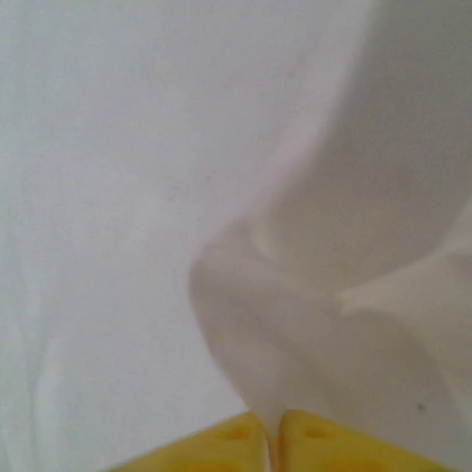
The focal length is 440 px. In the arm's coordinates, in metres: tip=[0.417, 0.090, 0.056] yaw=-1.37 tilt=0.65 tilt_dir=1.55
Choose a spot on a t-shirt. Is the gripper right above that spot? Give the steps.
T-shirt: at (283, 325)
Where the gripper would land: (356, 358)
Offset right in the image ≈ -0.024 m
Offset up in the image ≈ 0.003 m
Image right, in the arm's axes = (cos(yaw), sin(yaw)) = (cos(-1.37), sin(-1.37)) = (0.199, -0.980)
Image up, in the arm's axes = (-sin(yaw), cos(yaw)) = (0.980, 0.199)
Move = offset right * image right + offset up * image up = -0.024 * (0.199, -0.980) + 0.003 * (0.980, 0.199) = (-0.002, 0.024) m
New position = tip + move = (0.417, 0.090) + (-0.002, 0.024) = (0.415, 0.114) m
Length of the move = sqrt((-0.002)^2 + 0.024^2) = 0.024 m
Lined up (within 0.02 m)? 0.024 >= 0.02, so no
